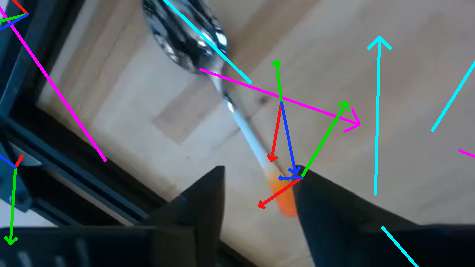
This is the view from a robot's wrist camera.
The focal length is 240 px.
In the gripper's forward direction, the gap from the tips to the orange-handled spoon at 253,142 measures 2 inches.
